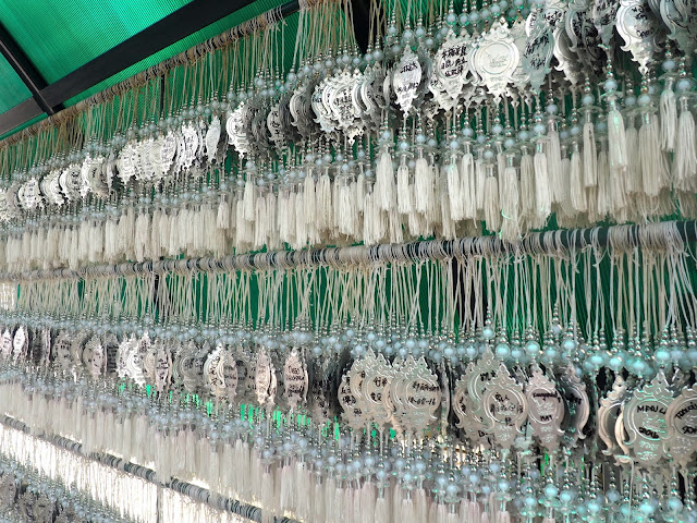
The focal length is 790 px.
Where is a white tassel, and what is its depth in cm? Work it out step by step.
Location: (685, 149)
Opposite edges: (684, 190), (685, 99)
Size in pixels = sqrt((685 - 684)^2 + (190 - 99)^2) = 91 px
Actual size: about 7.4 cm
Distance from the camera = focal length * actual size / size in pixels = 790 * 7.4 / 91 = 64.2 cm
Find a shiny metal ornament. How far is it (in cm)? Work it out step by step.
Location: (648, 421)
Opposite edges: (643, 465), (659, 372)
Size in pixels = sqrt((659 - 643)^2 + (465 - 372)^2) = 94 px
Actual size: about 8.0 cm
Distance from the camera = focal length * actual size / size in pixels = 790 * 8.0 / 94 = 67.2 cm
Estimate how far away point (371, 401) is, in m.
0.836
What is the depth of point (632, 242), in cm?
69.4
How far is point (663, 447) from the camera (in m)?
0.655
